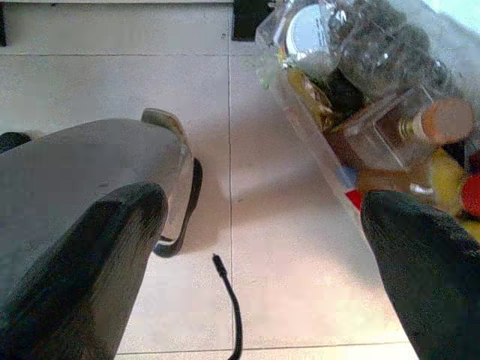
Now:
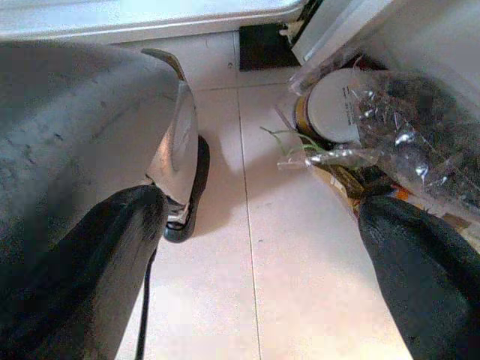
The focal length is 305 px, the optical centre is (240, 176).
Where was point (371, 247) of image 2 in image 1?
on the gripper
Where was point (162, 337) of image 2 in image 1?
hidden
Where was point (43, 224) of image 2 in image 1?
on the gripper
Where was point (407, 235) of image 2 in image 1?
on the gripper
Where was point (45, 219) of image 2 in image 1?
on the gripper
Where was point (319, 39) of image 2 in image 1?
out of view
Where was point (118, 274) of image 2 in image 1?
on the gripper
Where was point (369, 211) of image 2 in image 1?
on the gripper
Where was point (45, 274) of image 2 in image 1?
on the gripper
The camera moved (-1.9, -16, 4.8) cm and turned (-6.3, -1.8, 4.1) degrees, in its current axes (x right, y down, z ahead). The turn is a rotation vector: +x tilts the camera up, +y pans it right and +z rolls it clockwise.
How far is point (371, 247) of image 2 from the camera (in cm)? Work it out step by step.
Same point in image 1: it moves with the camera, so can't triangulate
Depth ≈ 9.5 cm
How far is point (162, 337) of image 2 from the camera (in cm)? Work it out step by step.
Same point in image 1: hidden, so can't triangulate
Depth ≈ 56.2 cm
